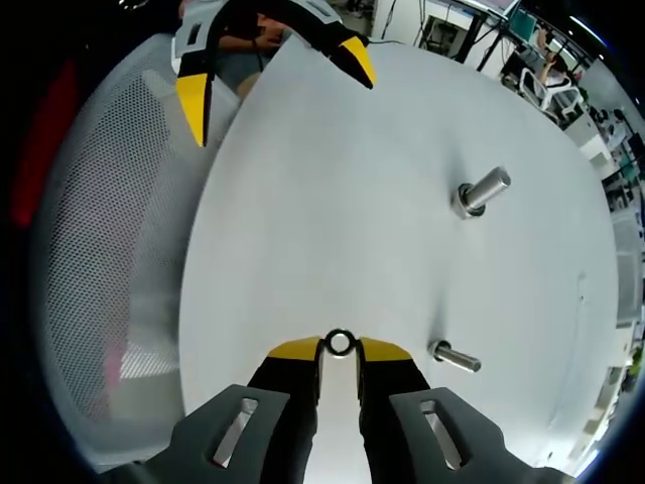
Question: Which of the spot at (284, 326) or the small silver metal washer at (339, 342) is the shorter distance from the camera?
Answer: the small silver metal washer at (339, 342)

Question: Quick sanity check: the spot at (236, 339) more than 11 in out from the camera? Yes or no?
Answer: no

Question: In this picture, how far from the camera is the spot at (463, 95)? In inches, please.
Answer: 9.2 in

Question: Can you tell how far the spot at (166, 322) is from the camera? In inches, please.
Answer: 7.9 in

Question: From the camera, how far is the spot at (384, 73)? In inches, please.
Answer: 9.3 in

Question: Guess how far the spot at (175, 308) is from the lens. In inches, please.
Answer: 8.5 in

